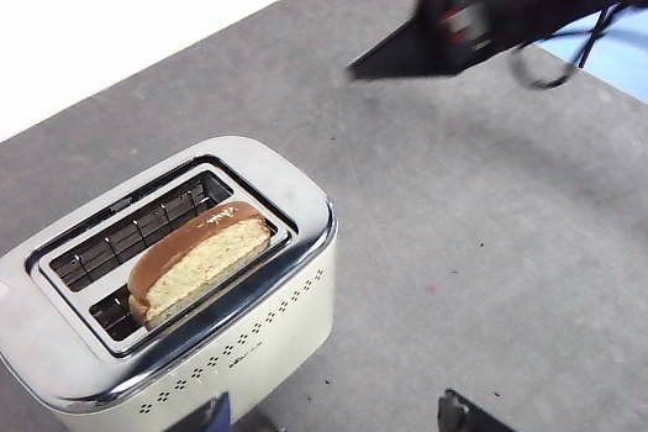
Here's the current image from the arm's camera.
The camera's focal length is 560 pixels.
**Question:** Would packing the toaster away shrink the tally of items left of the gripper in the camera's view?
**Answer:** yes

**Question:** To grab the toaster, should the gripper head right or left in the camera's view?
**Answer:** left

